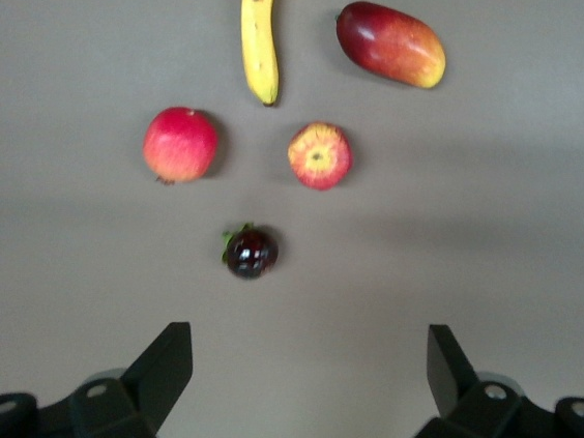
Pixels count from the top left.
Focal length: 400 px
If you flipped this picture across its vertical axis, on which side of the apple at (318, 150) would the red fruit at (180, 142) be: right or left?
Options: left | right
right
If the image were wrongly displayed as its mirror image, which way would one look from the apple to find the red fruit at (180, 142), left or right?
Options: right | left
right
